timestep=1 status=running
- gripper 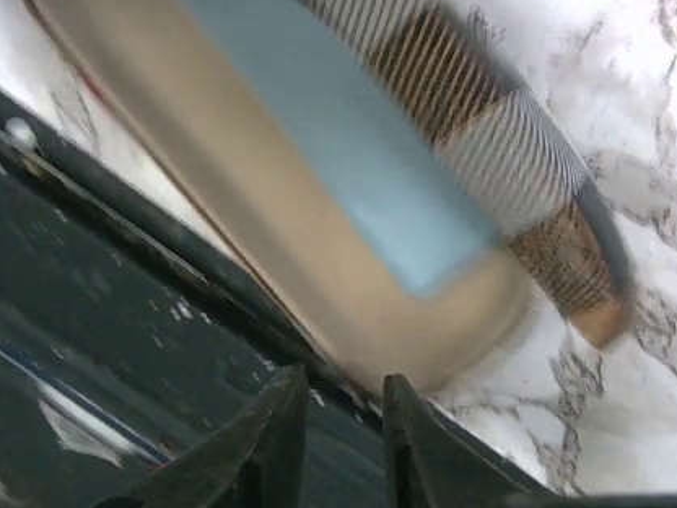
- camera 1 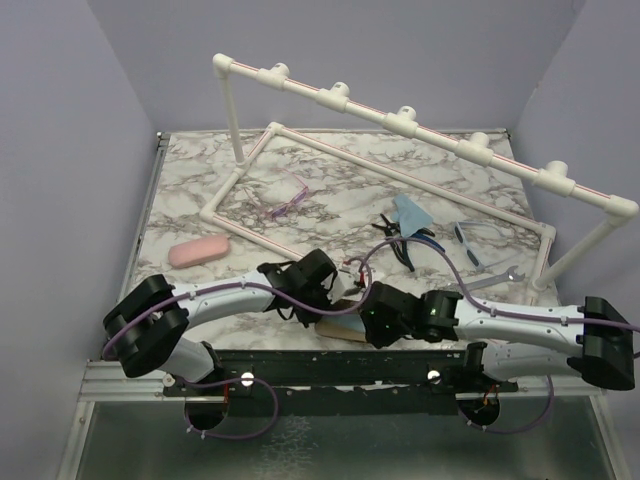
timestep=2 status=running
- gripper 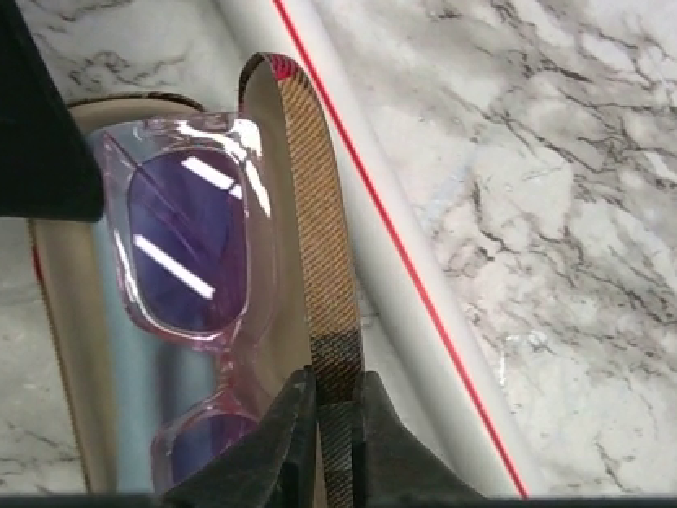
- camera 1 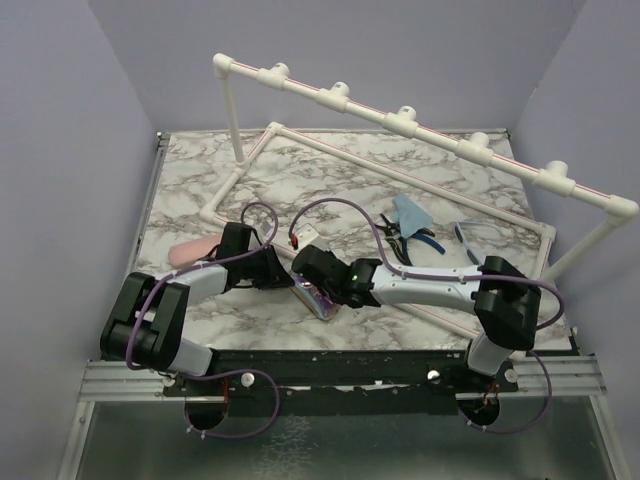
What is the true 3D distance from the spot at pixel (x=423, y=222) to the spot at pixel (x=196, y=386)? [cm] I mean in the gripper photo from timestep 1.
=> 9.9 cm
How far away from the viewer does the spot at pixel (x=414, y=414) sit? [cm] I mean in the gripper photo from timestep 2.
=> 22.8 cm
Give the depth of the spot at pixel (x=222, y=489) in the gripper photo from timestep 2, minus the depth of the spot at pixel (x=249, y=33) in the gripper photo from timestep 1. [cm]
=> -9.1 cm
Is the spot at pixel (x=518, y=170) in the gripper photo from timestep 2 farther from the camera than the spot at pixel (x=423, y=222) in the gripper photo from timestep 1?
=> Yep
